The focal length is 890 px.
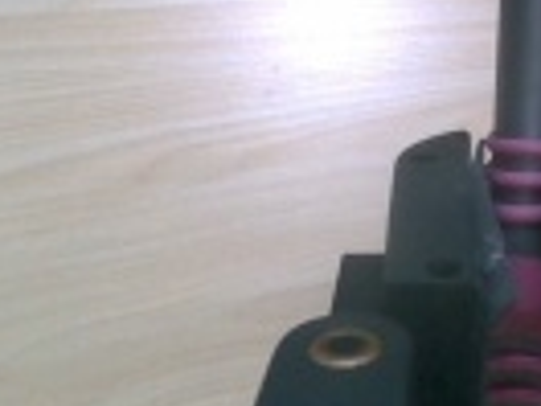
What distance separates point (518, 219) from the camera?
94mm

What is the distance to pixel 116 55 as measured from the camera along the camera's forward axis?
35.6cm

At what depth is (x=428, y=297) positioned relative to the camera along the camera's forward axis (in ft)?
0.25

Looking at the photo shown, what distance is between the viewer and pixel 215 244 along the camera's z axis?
29.9 centimetres

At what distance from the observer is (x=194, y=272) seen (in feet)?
0.95

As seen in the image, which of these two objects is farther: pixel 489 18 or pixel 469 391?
pixel 489 18

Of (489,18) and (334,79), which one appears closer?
(334,79)

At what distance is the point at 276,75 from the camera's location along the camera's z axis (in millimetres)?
354

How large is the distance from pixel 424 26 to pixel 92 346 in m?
0.20

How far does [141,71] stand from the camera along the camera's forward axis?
35.0cm

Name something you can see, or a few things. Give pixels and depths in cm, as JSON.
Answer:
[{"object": "grey toothbrush", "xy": [530, 51], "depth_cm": 9.0}]

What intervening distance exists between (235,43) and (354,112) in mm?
60

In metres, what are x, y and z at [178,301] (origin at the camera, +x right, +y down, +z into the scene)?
(-0.027, 0.030, 0.284)

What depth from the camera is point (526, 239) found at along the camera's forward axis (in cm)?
9.3

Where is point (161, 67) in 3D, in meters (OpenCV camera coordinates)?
(-0.040, -0.052, 0.353)

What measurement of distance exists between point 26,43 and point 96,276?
0.12 meters

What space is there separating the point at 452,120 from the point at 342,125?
45 mm
